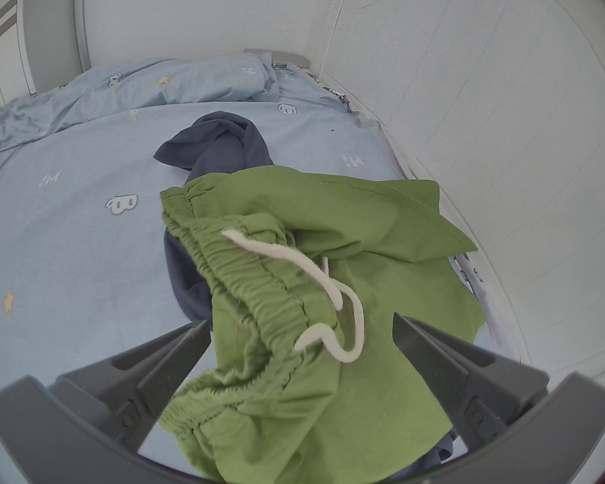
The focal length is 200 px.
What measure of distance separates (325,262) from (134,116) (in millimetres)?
518

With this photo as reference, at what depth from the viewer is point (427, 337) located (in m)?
0.067

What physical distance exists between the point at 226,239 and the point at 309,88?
70.4 centimetres

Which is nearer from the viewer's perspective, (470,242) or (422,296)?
(422,296)

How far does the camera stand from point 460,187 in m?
0.304

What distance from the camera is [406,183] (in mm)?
296

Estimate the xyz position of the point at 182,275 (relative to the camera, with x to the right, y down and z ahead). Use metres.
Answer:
(-0.120, 0.036, 0.178)

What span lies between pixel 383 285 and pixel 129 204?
0.331 m

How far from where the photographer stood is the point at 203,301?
0.563 feet

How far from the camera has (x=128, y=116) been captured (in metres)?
0.299

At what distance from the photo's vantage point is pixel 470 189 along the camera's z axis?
286 mm

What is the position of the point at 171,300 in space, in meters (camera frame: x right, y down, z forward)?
(-0.136, 0.063, 0.178)

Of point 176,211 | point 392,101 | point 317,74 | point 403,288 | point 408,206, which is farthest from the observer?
point 317,74

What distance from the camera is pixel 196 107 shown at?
359mm

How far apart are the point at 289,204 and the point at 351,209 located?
0.060 m

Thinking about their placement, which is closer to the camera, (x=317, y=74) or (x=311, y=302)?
(x=311, y=302)

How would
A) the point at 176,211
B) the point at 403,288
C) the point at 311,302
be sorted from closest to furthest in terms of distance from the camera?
the point at 311,302
the point at 176,211
the point at 403,288

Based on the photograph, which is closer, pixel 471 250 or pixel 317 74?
pixel 471 250

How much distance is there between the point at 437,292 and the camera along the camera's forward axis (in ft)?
0.773

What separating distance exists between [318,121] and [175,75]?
1.300 ft

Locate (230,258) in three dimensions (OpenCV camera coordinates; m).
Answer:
(-0.040, 0.010, 0.107)

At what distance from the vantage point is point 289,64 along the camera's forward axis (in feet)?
2.232

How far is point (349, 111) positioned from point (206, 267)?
2.048 ft
